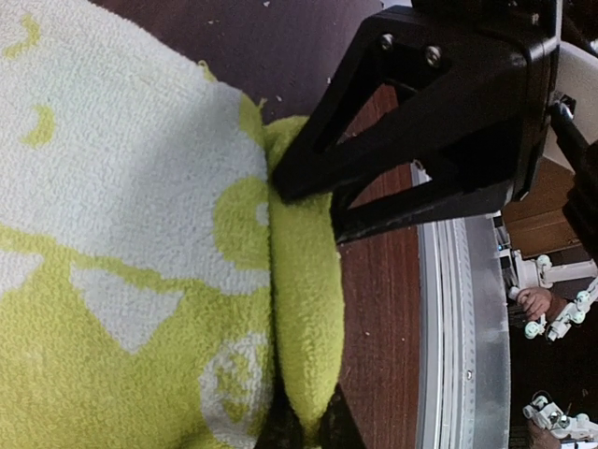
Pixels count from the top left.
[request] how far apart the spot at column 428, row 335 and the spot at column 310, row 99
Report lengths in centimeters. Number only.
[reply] 18.9
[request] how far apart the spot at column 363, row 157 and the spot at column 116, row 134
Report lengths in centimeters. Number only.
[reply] 6.5
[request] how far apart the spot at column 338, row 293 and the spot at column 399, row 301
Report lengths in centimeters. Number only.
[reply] 11.9
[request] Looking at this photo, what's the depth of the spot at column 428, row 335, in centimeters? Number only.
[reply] 22.4
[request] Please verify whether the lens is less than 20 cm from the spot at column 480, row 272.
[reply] No.
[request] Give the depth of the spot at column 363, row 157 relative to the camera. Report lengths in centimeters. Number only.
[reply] 8.3
